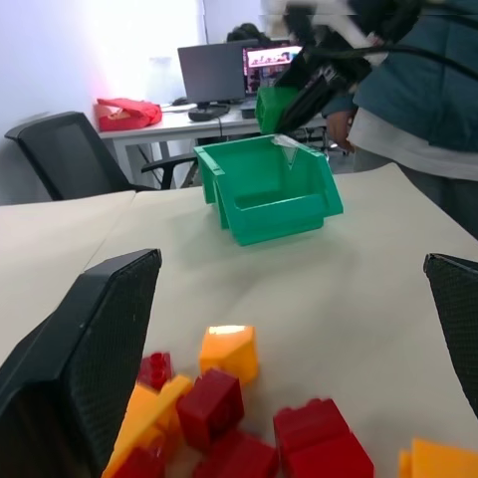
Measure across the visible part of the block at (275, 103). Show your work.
Physical size ≈ 4.8 cm
Endpoints: (272, 133), (278, 86)
Apparent size = √((278 - 272)² + (133 - 86)²) = 47 px
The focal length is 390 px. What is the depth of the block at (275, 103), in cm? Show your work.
Distance = focal length × physical size / apparent size = 390 × 4.8 / 47 = 39.8 cm
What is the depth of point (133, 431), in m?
0.19
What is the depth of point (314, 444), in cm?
18.1
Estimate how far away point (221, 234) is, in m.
0.49
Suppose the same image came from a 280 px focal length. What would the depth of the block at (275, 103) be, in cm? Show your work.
Distance = focal length × physical size / apparent size = 280 × 4.8 / 47 = 28.6 cm
